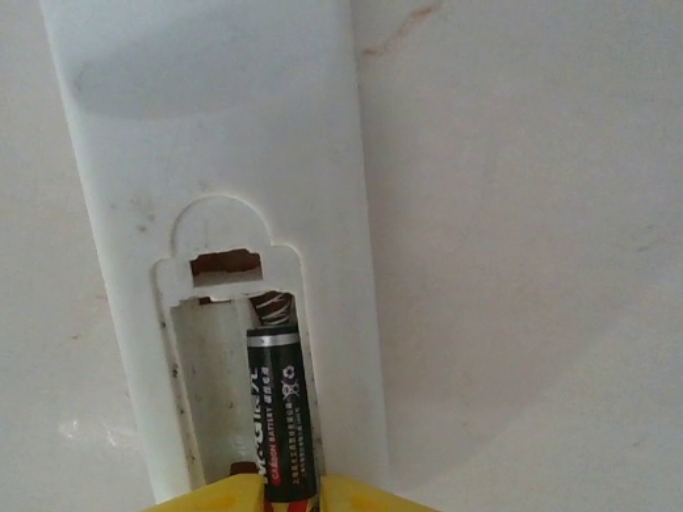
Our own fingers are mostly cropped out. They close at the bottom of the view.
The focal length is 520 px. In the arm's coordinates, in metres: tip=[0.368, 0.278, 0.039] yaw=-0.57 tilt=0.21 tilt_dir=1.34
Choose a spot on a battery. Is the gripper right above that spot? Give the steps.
Battery: at (283, 420)
Spot straight below the gripper: (293, 499)
Gap right in the picture ≈ -0.002 m
Gap up in the picture ≈ 0.016 m
Picture right, in the arm's axes = (cos(yaw), sin(yaw)) = (cos(-0.57), sin(-0.57)) = (0.842, -0.540)
Picture up, in the arm's axes = (-sin(yaw), cos(yaw)) = (0.540, 0.842)
Move = gap right × picture right + gap up × picture up = -0.002 × (0.842, -0.540) + 0.016 × (0.540, 0.842) = (0.007, 0.015) m
New position = tip + move = (0.368, 0.278) + (0.007, 0.015) = (0.375, 0.293) m
Distance to move = √(0.007² + 0.015²) = 0.017 m
Lined up (within 0.02 m)? 0.017 < 0.02, so yes
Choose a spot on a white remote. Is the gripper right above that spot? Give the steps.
White remote: at (223, 171)
Spot straight below the gripper: (293, 499)
Gap right in the picture ≈ -0.012 m
Gap up in the picture ≈ 0.058 m
Picture right, in the arm's axes = (cos(yaw), sin(yaw)) = (cos(-0.57), sin(-0.57)) = (0.842, -0.540)
Picture up, in the arm's axes = (-sin(yaw), cos(yaw)) = (0.540, 0.842)
Move = gap right × picture right + gap up × picture up = -0.012 × (0.842, -0.540) + 0.058 × (0.540, 0.842) = (0.021, 0.055) m
New position = tip + move = (0.368, 0.278) + (0.021, 0.055) = (0.389, 0.333) m
Distance to move = √(0.021² + 0.055²) = 0.059 m
Lined up (within 0.02 m)? 0.059 ≥ 0.02, so no
